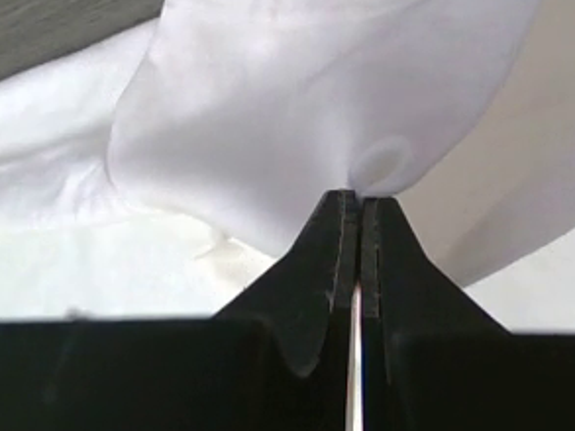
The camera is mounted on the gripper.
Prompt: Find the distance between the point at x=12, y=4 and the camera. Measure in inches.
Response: 13.8

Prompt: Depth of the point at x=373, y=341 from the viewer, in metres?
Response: 0.081

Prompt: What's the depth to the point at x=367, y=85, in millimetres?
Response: 242

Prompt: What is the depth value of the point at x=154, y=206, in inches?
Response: 11.9

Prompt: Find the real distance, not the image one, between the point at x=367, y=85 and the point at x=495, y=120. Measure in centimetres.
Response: 4.4

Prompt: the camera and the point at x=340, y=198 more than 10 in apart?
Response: no

